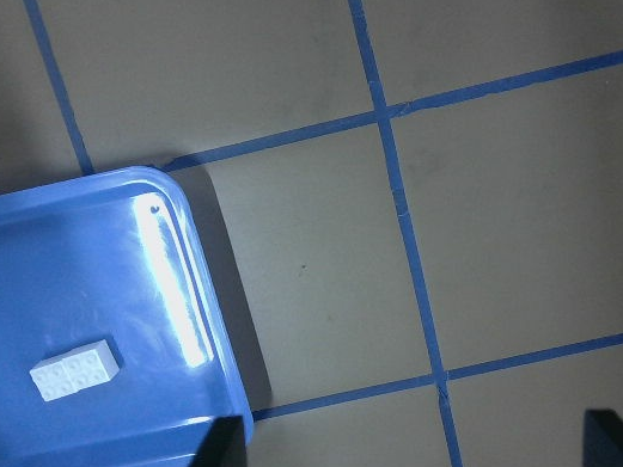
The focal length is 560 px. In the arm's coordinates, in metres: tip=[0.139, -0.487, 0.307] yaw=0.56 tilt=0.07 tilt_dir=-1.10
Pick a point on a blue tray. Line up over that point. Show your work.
Blue tray: at (95, 259)
Going straight down, the gripper lands at: (386, 227)
Error right in the picture: about -0.249 m
Error up in the picture: about -0.023 m
Picture right, in the arm's axes = (cos(yaw), sin(yaw)) = (cos(0.56), sin(0.56)) = (0.847, 0.531)
Picture up, in the arm's axes = (-sin(yaw), cos(yaw)) = (-0.531, 0.847)
Move = error right * picture right + error up * picture up = -0.249 * (0.847, 0.531) + (-0.023) * (-0.531, 0.847) = (-0.199, -0.152) m
Target = tip + move = (0.139, -0.487) + (-0.199, -0.152) = (-0.060, -0.639) m
Distance to move = sqrt((-0.199)^2 + (-0.152)^2) = 0.250 m
Lined up already (within 0.02 m)? 0.250 >= 0.02, so no
